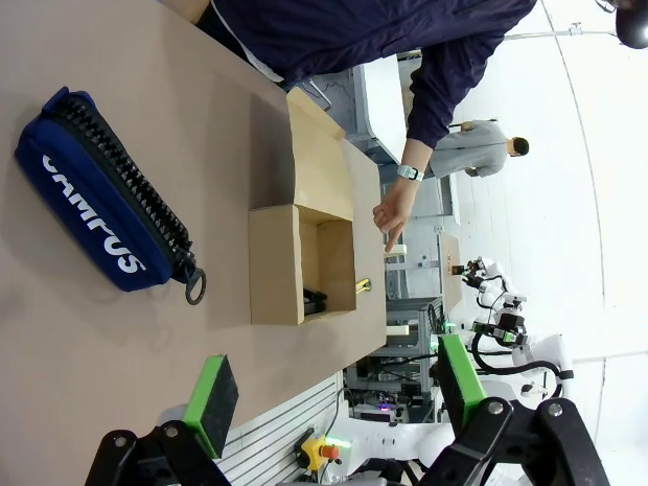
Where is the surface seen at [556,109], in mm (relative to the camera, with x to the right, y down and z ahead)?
(2632, -1526, 3545)

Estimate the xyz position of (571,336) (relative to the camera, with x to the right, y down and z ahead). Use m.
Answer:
(2.732, 1.026, 3.480)

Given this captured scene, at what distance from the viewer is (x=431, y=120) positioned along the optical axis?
790 millimetres

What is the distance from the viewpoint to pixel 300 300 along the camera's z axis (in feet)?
1.812

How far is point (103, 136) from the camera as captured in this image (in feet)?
0.909

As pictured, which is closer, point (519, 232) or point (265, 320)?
point (265, 320)

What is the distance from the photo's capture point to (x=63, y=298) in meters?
0.303

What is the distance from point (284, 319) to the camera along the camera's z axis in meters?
0.553

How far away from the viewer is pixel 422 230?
3.971 metres

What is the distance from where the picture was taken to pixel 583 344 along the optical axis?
3.404m

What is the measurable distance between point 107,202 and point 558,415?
13.34 inches

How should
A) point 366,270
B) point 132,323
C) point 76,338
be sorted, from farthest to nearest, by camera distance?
point 366,270 → point 132,323 → point 76,338

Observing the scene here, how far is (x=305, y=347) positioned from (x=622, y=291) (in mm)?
4148

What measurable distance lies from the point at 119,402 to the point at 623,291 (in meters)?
4.533

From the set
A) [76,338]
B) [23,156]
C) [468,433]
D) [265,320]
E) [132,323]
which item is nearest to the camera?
[468,433]

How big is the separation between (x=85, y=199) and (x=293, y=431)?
0.804 meters

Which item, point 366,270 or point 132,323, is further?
point 366,270

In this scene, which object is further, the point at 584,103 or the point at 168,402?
the point at 584,103

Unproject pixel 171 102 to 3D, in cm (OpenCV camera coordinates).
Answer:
(-20.1, -18.4, 44.9)

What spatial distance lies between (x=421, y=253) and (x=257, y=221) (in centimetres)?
358.4

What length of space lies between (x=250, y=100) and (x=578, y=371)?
174.71 inches

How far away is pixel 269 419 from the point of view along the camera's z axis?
0.802 m

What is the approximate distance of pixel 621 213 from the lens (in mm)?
3228
